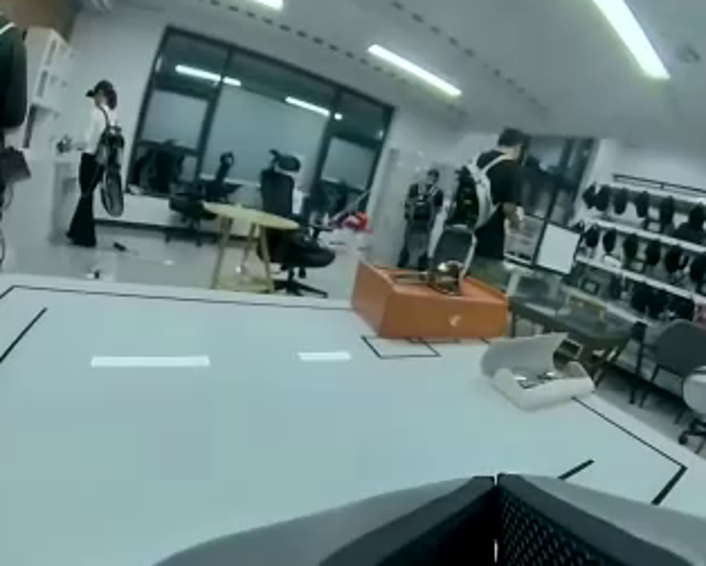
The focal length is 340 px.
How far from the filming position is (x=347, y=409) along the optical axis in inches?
12.56

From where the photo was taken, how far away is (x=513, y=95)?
3.67 metres

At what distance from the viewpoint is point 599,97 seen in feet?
9.18

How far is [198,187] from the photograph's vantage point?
4.71 meters

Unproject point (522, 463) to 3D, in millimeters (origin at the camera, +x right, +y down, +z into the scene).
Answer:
(139, 164, 250)

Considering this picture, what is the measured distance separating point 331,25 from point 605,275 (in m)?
4.37

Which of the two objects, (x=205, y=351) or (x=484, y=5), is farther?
(x=484, y=5)

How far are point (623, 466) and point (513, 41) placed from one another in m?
3.76

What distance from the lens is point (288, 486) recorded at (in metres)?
0.22

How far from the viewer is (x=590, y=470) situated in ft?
0.78

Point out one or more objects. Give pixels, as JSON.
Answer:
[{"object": "small open case", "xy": [540, 380]}]

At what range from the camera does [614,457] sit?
253mm

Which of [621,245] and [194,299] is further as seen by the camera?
[621,245]

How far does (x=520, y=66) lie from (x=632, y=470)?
412.3 centimetres

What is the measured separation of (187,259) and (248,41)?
288.6 centimetres

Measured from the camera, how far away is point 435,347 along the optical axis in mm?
501

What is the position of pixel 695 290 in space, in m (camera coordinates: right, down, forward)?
(2.782, 0.026, 1.842)

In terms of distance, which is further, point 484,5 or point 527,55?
point 527,55
